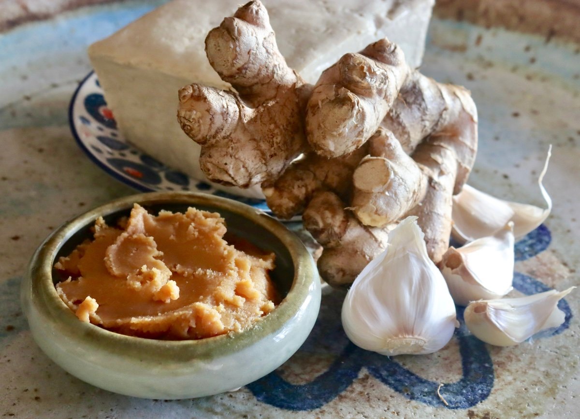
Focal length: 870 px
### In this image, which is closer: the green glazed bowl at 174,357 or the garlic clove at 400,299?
The green glazed bowl is the nearer one.

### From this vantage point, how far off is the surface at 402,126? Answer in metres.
The depth is 0.317 metres.

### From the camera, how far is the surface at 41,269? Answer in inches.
10.4 inches, roughly.

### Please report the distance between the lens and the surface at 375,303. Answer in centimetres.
About 28.2 centimetres.

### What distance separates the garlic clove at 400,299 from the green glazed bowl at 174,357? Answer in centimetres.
Around 7.8 centimetres, point to point.

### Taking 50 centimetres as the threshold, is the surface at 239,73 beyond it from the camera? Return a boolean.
false

